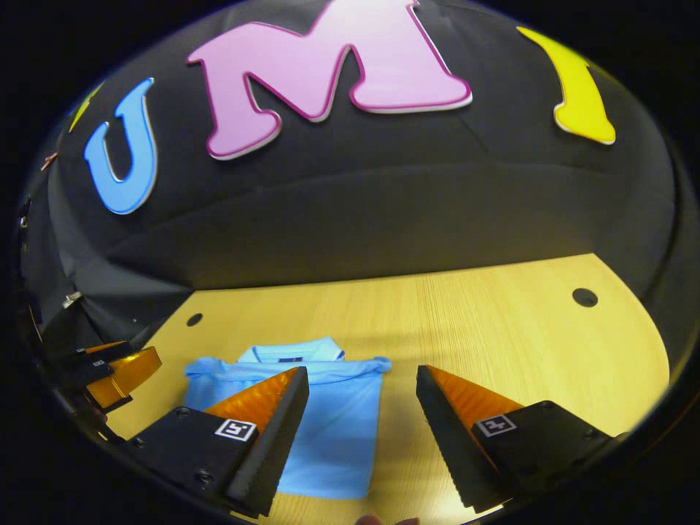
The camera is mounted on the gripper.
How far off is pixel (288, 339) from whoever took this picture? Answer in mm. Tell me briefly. The camera is 340mm from pixel (288, 339).
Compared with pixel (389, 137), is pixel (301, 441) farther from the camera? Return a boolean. False
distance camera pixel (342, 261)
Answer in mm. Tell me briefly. Close to 414mm.
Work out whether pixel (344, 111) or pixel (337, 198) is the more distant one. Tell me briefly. My answer is pixel (337, 198).
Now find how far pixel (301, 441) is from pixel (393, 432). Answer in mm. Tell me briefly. Around 99mm.
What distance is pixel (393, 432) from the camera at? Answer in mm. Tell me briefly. I'd say 174mm.
